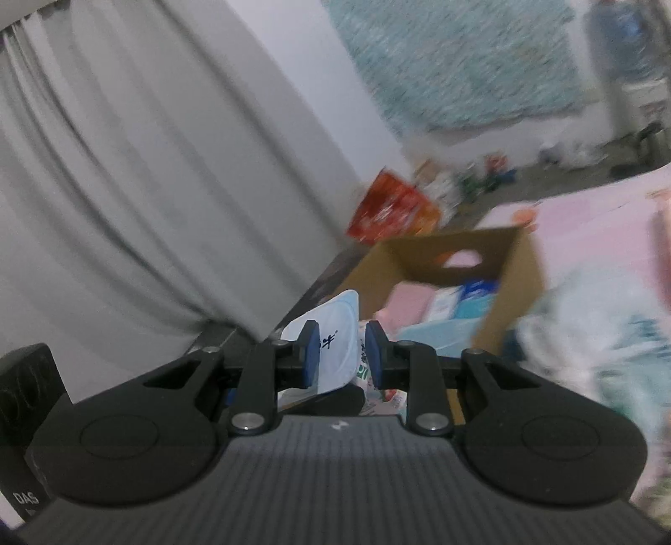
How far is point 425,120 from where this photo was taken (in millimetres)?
1744

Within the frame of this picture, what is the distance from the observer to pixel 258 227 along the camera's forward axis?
1554 millimetres

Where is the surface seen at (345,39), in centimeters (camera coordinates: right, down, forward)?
(3.8, -138.2, 164.4)

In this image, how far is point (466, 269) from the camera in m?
0.475

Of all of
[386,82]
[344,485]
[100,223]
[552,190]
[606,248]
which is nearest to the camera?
[344,485]

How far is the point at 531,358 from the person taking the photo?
0.837 feet

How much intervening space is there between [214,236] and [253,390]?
4.734 ft

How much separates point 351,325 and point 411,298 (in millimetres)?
429

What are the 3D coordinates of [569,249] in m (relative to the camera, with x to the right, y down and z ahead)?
(0.390, -0.016, 0.433)

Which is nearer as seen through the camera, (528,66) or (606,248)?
(606,248)

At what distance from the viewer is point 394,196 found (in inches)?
62.73

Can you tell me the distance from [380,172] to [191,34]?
4.485ft

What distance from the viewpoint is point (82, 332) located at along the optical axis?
0.982 m

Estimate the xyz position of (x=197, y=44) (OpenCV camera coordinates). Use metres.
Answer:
(-0.801, -1.209, 1.345)

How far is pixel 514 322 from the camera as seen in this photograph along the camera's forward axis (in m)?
0.313

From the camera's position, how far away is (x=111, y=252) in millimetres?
1080

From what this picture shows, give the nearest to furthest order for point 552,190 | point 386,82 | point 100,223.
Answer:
point 100,223 → point 552,190 → point 386,82

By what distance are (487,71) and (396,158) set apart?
2.632ft

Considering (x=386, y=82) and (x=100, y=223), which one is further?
(x=386, y=82)

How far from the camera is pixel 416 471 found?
0.045m

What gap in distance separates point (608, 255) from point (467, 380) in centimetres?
47.9

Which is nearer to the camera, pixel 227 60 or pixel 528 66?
pixel 528 66

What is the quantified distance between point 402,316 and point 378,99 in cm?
170.9
